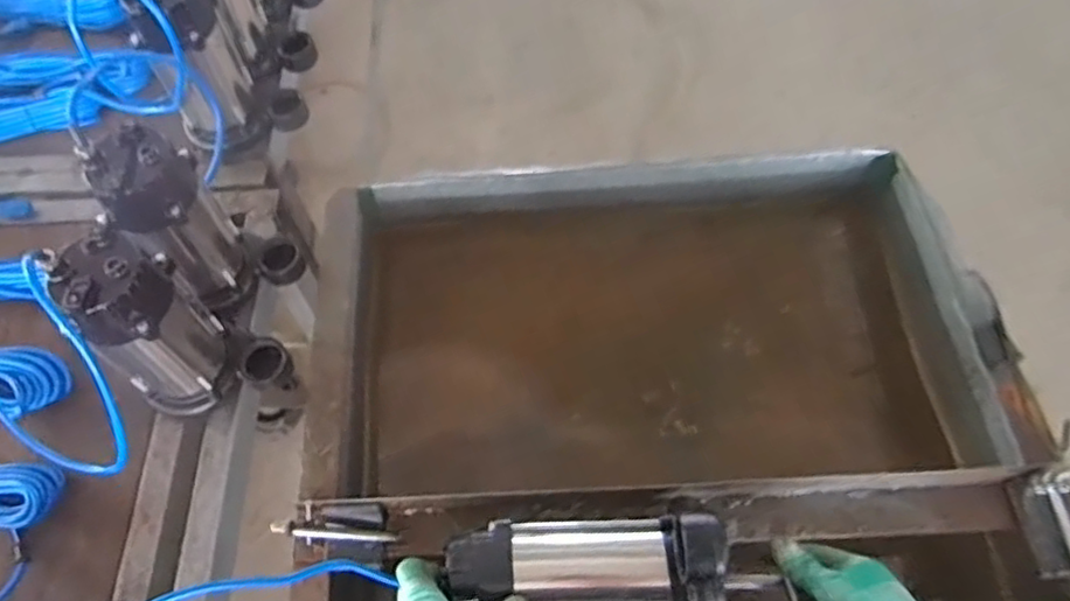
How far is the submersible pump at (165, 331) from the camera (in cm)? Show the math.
Edge pixels: (83, 237), (298, 401)
Physical span ~ 27.6 cm
Span in pixels = sqrt((298 - 83)**2 + (401 - 237)**2) = 270 px
Focal length ~ 710 px
Distance = focal length * physical span / span in pixels = 710 * 27.6 / 270 = 72.6 cm
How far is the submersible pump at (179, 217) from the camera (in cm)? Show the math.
Edge pixels: (108, 131), (289, 285)
Physical span ~ 26.2 cm
Span in pixels = sqrt((289 - 108)**2 + (285 - 131)**2) = 238 px
Distance = focal length * physical span / span in pixels = 710 * 26.2 / 238 = 78.2 cm
